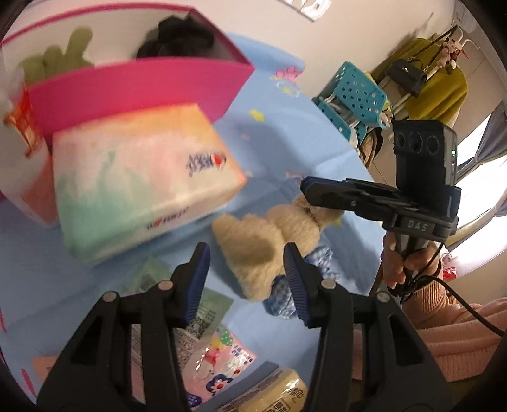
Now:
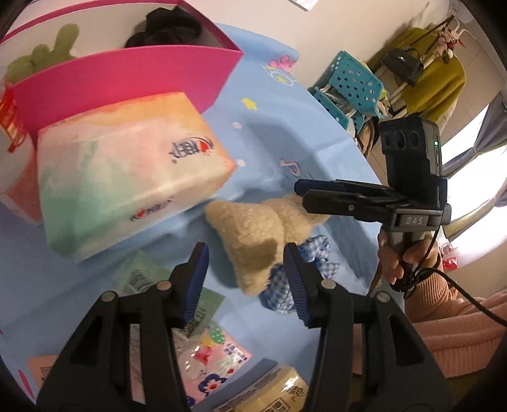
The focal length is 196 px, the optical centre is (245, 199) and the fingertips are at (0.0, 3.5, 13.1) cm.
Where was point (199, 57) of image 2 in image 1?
[213, 71]
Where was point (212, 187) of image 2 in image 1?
[224, 198]
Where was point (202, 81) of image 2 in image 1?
[215, 93]
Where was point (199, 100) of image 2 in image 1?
[211, 112]
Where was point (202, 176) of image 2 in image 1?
[216, 189]
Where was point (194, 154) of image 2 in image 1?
[209, 167]
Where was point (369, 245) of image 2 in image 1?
[370, 255]
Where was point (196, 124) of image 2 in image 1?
[209, 137]
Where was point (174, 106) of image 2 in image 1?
[188, 118]
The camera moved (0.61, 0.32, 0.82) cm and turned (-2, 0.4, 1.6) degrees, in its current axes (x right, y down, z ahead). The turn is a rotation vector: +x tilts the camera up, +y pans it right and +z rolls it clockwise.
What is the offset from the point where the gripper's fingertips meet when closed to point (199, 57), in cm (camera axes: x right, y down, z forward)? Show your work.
In image 1: (213, 71)
Lens distortion: too large to triangulate
Estimated depth ≈ 11.7 cm
Right of the camera ≈ -3.5 cm
Down from the camera ≈ -10.8 cm
From the fingertips = (right, down, depth) - fingertips = (-3.5, -10.8, 11.7) - (0.0, 3.5, 13.1) = (-3.5, -14.3, -1.4) cm
Would closing now pinch that exact spot? no
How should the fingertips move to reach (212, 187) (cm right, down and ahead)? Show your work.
In image 1: (224, 198)
Lens distortion: small
Without the rotation = (224, 198) rotated by (2, -0.4, -1.6) degrees = (222, 192)
Shift in x = 222 - 212 = 10 px
Pixels from centre = 222 - 245 = -23 px
Depth = (focal length · move right - pixels from centre · move ahead) / shift = (196 · 0.61 - (-23) · 0.82) / 10 = (119.56 - (-18.86)) / 10 = 138.42 / 10 = 13.8 cm
Right of the camera = (x - centre x) · depth / focal length = (212 - 245) · 13.8 / 196 = -2.3 cm
Down from the camera = (y - centre y) · depth / focal length = (187 - 199) · 13.8 / 196 = -0.8 cm
From the fingertips = (right, down, depth) - fingertips = (-2.3, -0.8, 13.8) - (0.0, 3.5, 13.1) = (-2.3, -4.3, 0.7) cm
Would closing now pinch that exact spot? no
